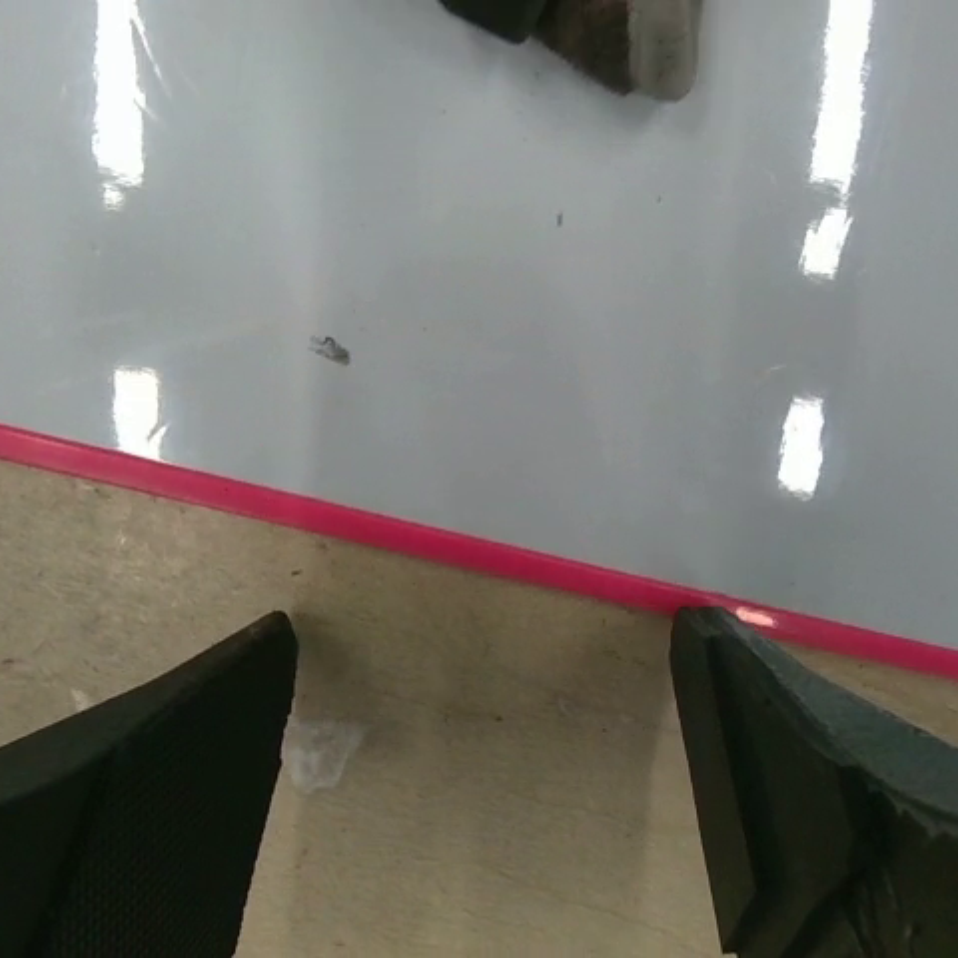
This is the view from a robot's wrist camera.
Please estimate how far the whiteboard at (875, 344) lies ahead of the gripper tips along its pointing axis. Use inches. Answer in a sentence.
To be level with the whiteboard, the gripper must still advance 1.4 inches.
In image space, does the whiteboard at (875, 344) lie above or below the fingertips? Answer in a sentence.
The whiteboard at (875, 344) appears above the fingertips in the image.
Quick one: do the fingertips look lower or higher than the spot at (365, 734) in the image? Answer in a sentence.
The fingertips are higher in the image.
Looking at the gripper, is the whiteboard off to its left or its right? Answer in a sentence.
The side of the gripper that the whiteboard is on is the right.
